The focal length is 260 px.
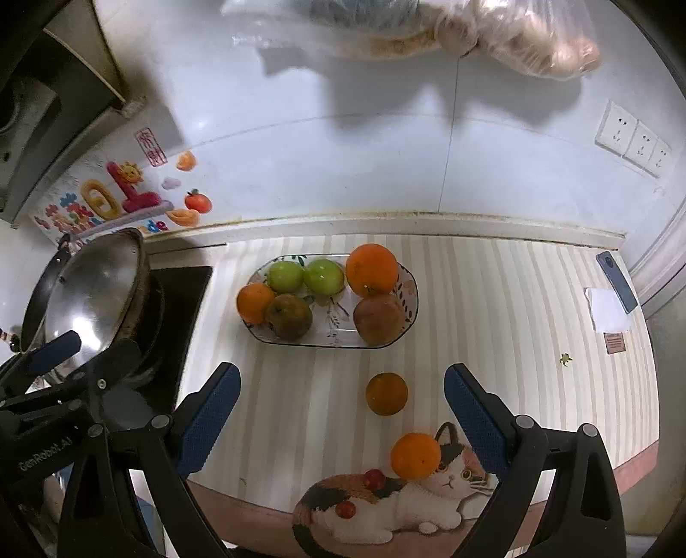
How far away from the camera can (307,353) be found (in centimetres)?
38.1

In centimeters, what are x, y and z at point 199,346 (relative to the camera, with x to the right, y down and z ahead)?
(-24.9, 9.6, 40.6)

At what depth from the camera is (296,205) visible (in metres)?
0.442

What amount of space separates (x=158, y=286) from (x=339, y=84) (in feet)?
1.460

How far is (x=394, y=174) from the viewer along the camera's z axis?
370mm

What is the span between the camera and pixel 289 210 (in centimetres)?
45.2

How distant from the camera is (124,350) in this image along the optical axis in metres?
0.104

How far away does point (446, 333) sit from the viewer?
36.9 cm

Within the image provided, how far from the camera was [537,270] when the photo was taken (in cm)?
39.8

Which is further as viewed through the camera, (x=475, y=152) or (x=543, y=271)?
(x=543, y=271)

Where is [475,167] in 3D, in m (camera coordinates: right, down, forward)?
(0.203, -0.189, 0.336)

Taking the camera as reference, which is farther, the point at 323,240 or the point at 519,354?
the point at 323,240

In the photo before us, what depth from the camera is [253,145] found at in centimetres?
33.0

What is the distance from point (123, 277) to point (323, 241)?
361 mm

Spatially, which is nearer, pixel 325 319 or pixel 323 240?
pixel 325 319

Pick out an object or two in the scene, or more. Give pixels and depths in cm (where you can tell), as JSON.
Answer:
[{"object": "plate", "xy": [403, 335]}, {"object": "white wall", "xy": [386, 172], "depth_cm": 36.9}, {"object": "wall stickers", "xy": [106, 202]}]

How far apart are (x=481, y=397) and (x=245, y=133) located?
1.303ft

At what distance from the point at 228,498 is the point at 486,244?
61.2cm
